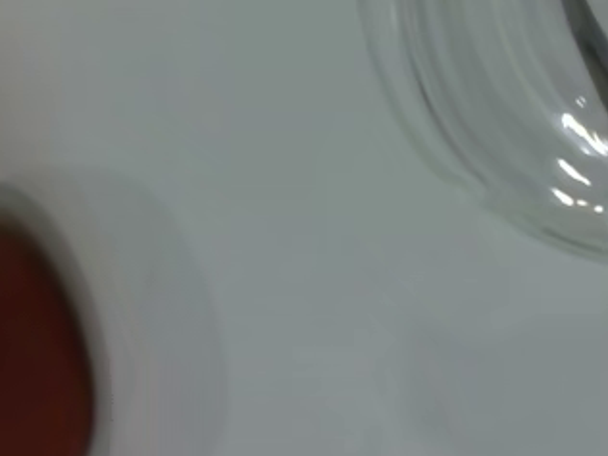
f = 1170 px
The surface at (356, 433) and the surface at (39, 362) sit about 9.3 cm from each other.
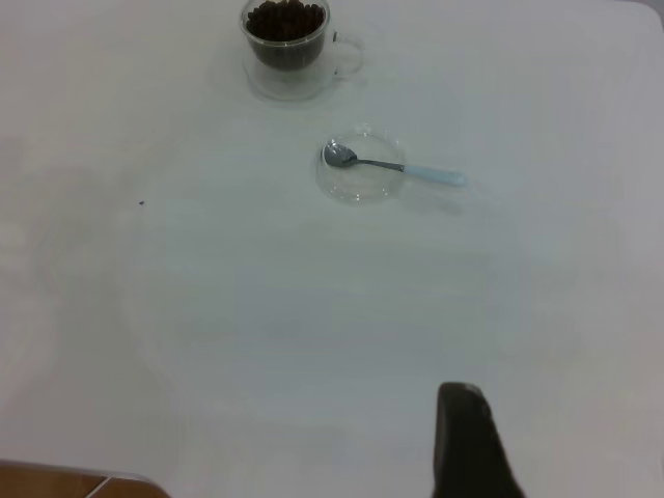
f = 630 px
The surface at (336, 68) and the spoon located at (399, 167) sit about 14.6 cm from each other.
